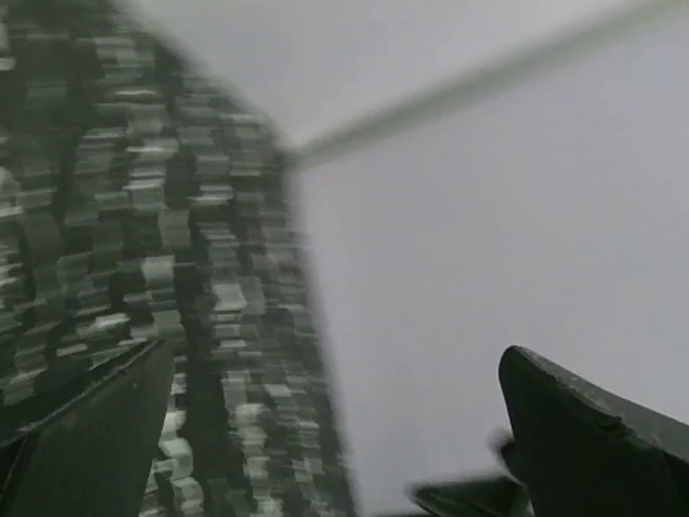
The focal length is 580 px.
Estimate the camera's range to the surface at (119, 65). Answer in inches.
roughly 24.7 inches
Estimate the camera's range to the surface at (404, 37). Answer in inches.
roughly 34.5 inches
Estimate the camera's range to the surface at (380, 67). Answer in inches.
roughly 36.5 inches
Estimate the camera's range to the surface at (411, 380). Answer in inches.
roughly 36.6 inches
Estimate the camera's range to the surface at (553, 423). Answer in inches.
roughly 4.5 inches
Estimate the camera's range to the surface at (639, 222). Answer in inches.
roughly 33.9 inches
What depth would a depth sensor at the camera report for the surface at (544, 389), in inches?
roughly 4.7 inches
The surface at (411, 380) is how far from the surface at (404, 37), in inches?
roughly 20.9 inches
